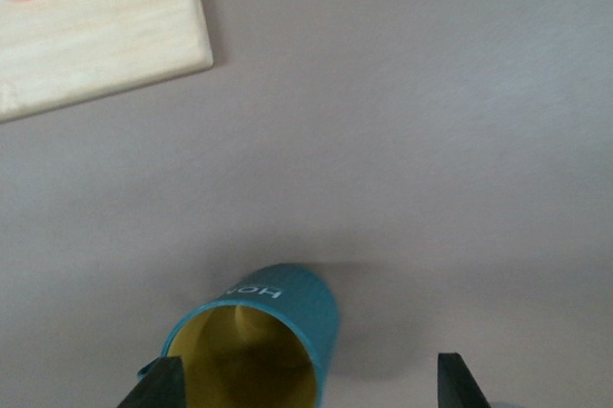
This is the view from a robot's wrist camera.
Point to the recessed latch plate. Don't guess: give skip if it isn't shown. skip
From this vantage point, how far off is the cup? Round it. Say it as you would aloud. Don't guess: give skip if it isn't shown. Eleven inches.
